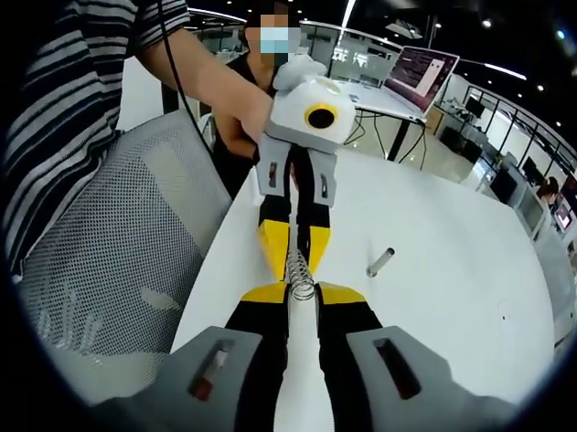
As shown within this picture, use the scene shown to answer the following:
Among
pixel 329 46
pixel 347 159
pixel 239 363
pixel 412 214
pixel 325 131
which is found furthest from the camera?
pixel 329 46

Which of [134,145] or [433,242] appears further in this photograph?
[433,242]

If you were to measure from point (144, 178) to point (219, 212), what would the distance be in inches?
5.51

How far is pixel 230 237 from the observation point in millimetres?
272

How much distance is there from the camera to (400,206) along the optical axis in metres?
0.372

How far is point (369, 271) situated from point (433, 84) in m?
0.573

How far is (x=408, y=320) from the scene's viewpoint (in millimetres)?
202

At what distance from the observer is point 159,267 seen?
19.1 centimetres

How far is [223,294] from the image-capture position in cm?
21.2

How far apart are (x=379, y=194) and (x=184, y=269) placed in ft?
1.297

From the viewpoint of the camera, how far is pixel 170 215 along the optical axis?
210 millimetres

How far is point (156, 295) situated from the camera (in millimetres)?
179

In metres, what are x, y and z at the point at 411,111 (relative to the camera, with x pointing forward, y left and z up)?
(0.435, -0.367, 0.310)

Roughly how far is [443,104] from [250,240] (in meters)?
5.499

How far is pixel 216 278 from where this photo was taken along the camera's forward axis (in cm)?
22.5

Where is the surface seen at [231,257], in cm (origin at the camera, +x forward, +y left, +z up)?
(25.0, 7.7, -5.6)

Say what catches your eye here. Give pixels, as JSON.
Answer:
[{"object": "grey mesh chair", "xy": [115, 261]}]

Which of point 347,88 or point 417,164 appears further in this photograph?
point 417,164
